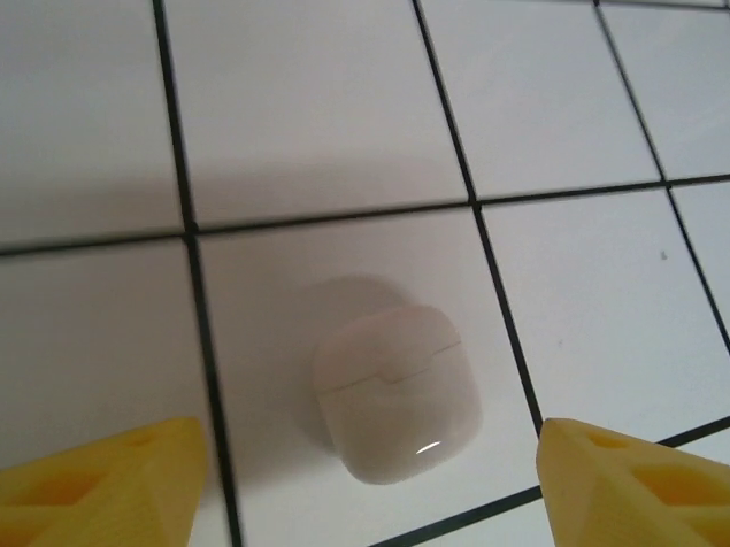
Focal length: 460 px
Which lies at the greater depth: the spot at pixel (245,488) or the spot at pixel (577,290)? That's the spot at pixel (577,290).
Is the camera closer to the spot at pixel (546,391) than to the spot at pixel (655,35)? yes
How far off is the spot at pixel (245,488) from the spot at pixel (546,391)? Estimated: 0.102 meters.
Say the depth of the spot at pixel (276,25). Close to 0.166 meters.
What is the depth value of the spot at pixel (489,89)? Depth: 0.186 meters.
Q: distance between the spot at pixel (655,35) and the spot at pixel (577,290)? roughly 0.154 meters
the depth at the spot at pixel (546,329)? The spot at pixel (546,329) sits about 0.162 meters away.
